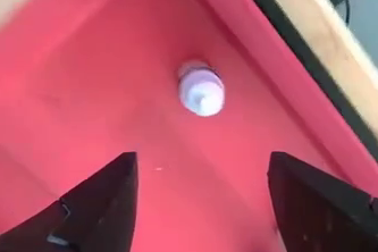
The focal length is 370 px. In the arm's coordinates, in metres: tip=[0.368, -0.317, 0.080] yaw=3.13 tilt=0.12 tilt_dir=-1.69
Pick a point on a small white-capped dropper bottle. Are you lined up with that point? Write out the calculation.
Small white-capped dropper bottle: pixel (200, 90)
Spot straight below the gripper: (195, 107)
Error right in the image: about -0.001 m
Error up in the image: about 0.017 m
Image right, in the arm's axes = (cos(yaw), sin(yaw)) = (cos(3.13), sin(3.13)) = (-1.000, 0.012)
Image up, in the arm's axes = (-sin(yaw), cos(yaw)) = (-0.012, -1.000)
Move = error right * image right + error up * image up = -0.001 * (-1.000, 0.012) + 0.017 * (-0.012, -1.000) = (0.001, -0.017) m
New position = tip + move = (0.368, -0.317) + (0.001, -0.017) = (0.369, -0.334) m
Distance to move = sqrt(0.001^2 + (-0.017)^2) = 0.017 m
Lined up (within 0.02 m)? 0.017 < 0.02, so yes
